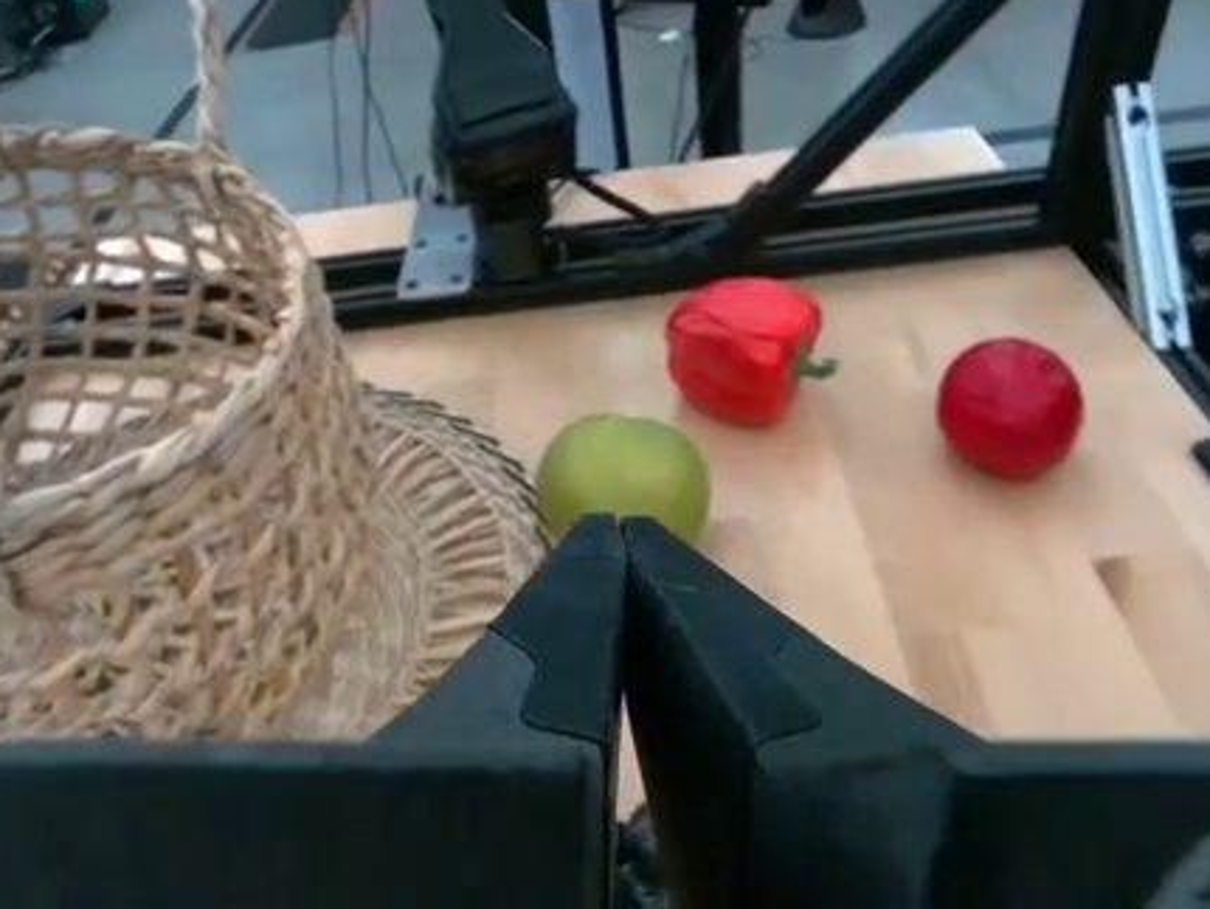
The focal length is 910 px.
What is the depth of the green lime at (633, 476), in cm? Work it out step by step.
True size ≈ 7.7 cm
Opposite edges: (538, 473), (707, 480)
Apparent size = √((707 - 538)² + (480 - 473)²) = 169 px
Distance from the camera = focal length · true size / apparent size = 910 · 7.7 / 169 = 41.5 cm
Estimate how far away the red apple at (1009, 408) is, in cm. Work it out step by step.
True size ≈ 6.6 cm
Opposite edges: (988, 472), (1032, 341)
Apparent size = √((1032 - 988)² + (472 - 341)²) = 138 px
Distance from the camera = focal length · true size / apparent size = 910 · 6.6 / 138 = 43.5 cm
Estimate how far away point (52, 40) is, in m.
3.875
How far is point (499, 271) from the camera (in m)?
0.612
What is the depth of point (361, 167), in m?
2.646
